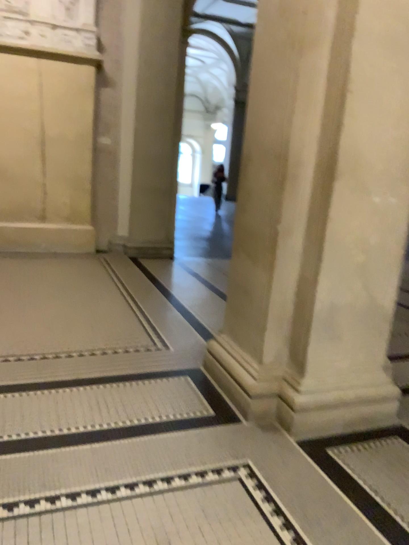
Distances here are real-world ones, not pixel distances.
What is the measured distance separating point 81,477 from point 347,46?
2341mm

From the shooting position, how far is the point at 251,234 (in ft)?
8.87

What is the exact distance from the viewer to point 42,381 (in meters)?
2.83

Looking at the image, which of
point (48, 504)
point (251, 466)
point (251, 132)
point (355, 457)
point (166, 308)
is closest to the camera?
point (48, 504)

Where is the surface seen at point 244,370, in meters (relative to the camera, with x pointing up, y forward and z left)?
(-0.58, 2.67, -0.23)

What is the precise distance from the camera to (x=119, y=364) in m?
3.14

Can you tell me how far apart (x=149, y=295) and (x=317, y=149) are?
2783 millimetres

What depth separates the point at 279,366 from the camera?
2652 millimetres

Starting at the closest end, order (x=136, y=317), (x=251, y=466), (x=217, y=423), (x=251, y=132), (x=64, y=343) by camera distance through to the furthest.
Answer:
(x=251, y=466)
(x=217, y=423)
(x=251, y=132)
(x=64, y=343)
(x=136, y=317)

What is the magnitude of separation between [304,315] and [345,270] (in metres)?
0.32

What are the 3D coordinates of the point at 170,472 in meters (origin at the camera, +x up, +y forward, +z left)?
(-0.91, 2.07, 0.16)

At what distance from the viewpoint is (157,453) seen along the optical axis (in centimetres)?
220

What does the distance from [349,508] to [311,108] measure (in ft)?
6.17

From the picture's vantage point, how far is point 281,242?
97.1 inches

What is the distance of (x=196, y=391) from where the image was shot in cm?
285

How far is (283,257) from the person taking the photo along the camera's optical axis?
2.49 meters

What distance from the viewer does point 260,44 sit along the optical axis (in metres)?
2.62

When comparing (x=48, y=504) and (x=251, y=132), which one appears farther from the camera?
(x=251, y=132)

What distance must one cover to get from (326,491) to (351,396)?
68cm

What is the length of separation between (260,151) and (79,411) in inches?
69.9

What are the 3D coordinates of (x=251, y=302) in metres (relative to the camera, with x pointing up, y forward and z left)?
(-0.19, 2.71, -0.27)

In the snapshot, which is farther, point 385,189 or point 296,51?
point 385,189

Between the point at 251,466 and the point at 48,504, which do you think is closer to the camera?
the point at 48,504
